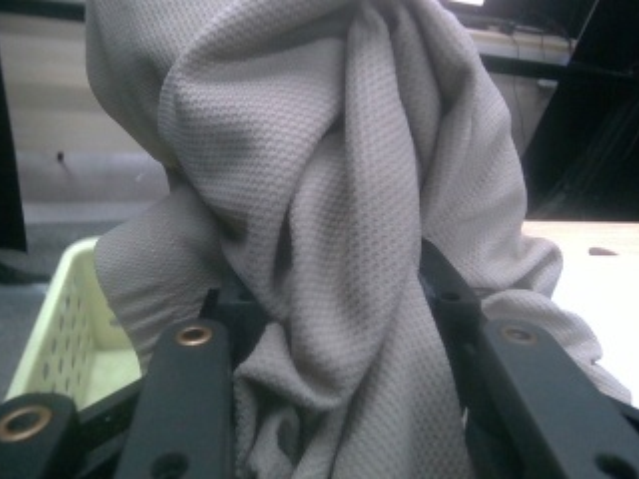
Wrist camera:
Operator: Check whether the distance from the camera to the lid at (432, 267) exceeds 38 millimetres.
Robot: I don't see the lid anywhere in the frame.
